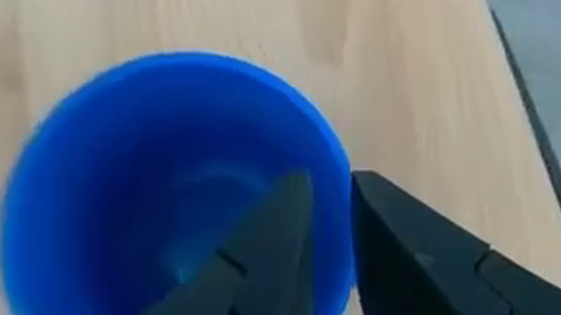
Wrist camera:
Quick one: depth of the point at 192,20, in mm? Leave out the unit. 259
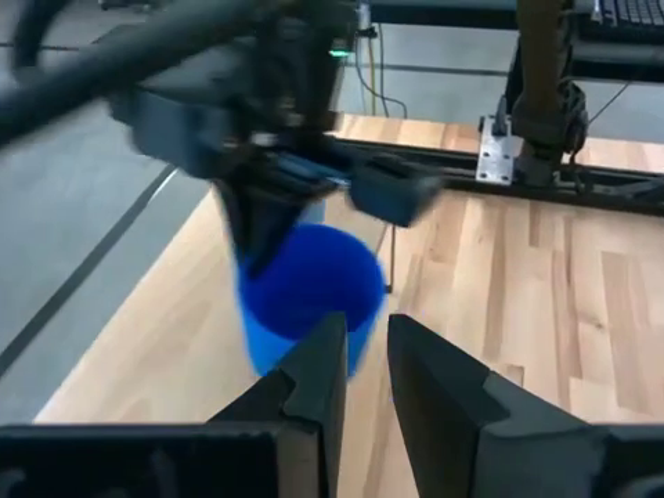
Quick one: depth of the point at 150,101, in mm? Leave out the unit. 171
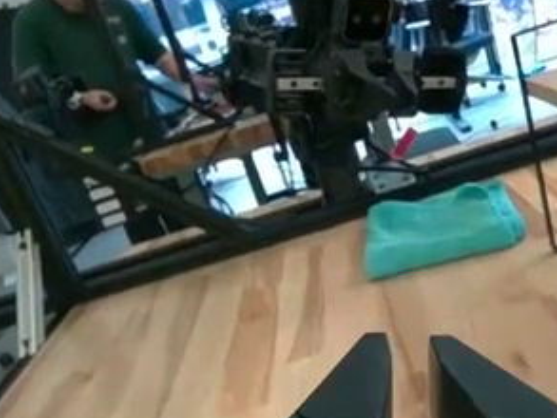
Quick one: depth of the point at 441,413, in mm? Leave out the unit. 91
